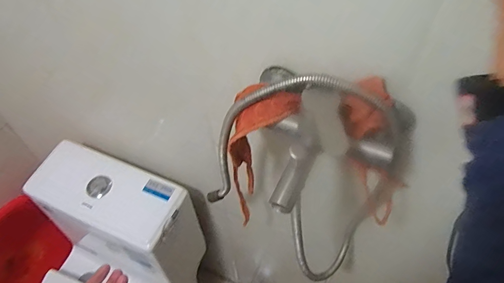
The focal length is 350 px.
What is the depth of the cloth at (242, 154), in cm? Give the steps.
Edge pixels: (300, 97), (243, 223)
True size ≈ 22.3 cm
Size in pixels = √((300 - 243)² + (223 - 97)²) = 138 px
Depth = focal length · true size / size in pixels = 350 · 22.3 / 138 = 56.6 cm
